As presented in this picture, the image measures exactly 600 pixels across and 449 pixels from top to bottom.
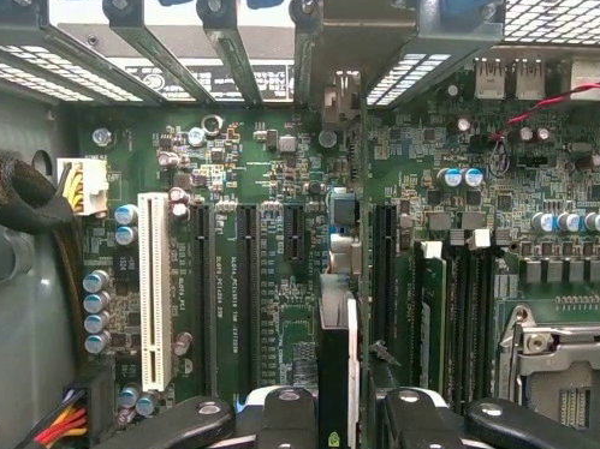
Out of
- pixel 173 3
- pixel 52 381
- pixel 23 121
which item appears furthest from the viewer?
pixel 52 381

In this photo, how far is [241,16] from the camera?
10.4cm

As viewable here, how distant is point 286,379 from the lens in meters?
0.222

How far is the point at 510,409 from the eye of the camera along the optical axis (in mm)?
100

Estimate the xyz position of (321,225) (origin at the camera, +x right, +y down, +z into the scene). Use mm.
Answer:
(10, 0, 216)

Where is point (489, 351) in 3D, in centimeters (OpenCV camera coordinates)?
(9.0, 6.0, 22.0)

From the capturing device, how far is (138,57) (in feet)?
0.449

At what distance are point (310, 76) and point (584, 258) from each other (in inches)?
6.39

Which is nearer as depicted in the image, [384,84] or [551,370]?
[384,84]

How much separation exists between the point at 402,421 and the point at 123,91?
0.153m

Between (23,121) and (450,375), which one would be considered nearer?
(23,121)

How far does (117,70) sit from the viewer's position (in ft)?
0.486

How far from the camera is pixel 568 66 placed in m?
0.187

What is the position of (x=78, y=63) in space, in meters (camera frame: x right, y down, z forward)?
(-0.062, -0.046, 0.134)

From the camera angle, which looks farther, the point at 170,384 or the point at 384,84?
the point at 170,384

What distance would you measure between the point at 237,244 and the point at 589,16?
0.158m

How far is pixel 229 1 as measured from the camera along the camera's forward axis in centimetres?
10.1

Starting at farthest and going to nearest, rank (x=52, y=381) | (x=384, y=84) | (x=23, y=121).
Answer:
1. (x=52, y=381)
2. (x=23, y=121)
3. (x=384, y=84)

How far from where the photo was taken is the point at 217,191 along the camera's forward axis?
0.214 metres

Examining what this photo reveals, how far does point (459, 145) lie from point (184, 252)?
13.4 cm

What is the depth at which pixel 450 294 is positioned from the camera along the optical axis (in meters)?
0.216
